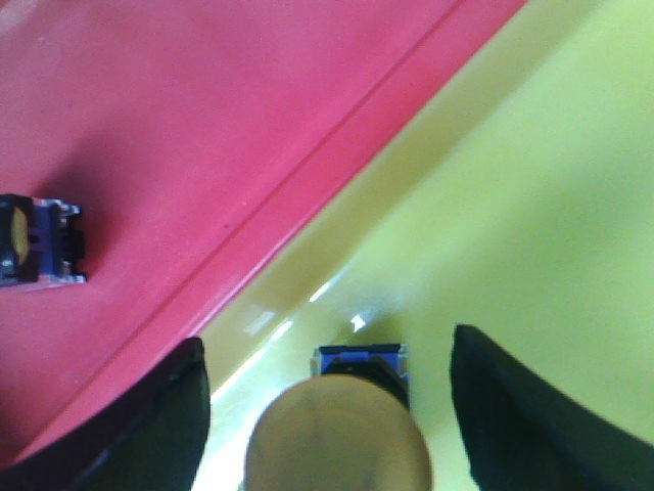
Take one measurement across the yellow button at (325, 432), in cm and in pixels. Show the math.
Physical size ≈ 3.4 cm
Endpoints: (252, 432), (420, 432)
Size in the image = 420 − 252 = 168 px
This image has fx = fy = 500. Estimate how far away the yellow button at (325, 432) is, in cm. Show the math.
Distance from the camera = focal length × physical size ÷ size in the image = 500 × 3.4 ÷ 168 = 10.1 cm
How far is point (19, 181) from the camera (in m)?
0.202
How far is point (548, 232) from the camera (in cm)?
16.7
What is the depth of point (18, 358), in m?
0.196
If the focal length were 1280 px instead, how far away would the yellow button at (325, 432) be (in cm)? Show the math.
Distance from the camera = focal length × physical size ÷ size in the image = 1280 × 3.4 ÷ 168 = 25.9 cm
